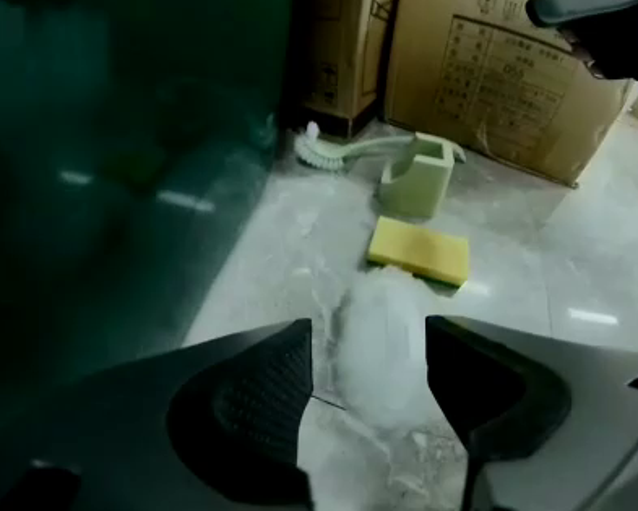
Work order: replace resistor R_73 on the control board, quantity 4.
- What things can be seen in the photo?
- Cardboard boxes, a brush, a pale green holder, a yellow sponge, a whitish blurry object, gripper jaws
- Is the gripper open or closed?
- The gripper is open, with a gap between its two jaws.
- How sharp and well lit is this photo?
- It is somewhat blurry, with a dark left side and a brighter floor.
- What's the spatial distance between the point at pixel (382, 341) and the point at (362, 206), in cm?
- Around 24.2 centimeters.
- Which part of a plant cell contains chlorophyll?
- The chloroplast
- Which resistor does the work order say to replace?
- The work order says to replace resistor R_73.
